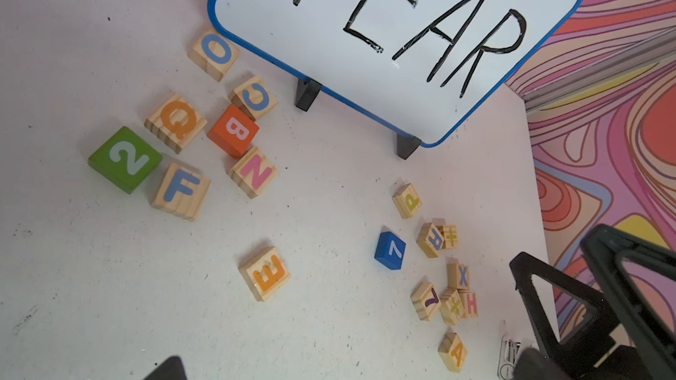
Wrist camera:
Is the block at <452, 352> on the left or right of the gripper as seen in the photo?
right
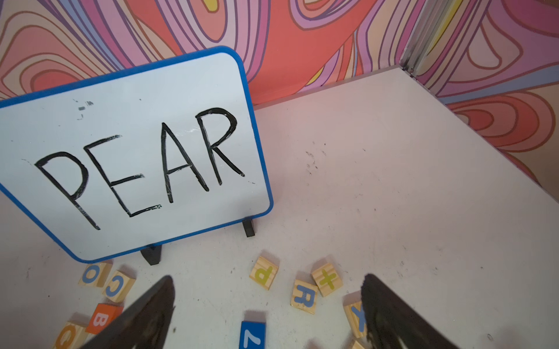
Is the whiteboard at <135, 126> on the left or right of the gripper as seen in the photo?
left
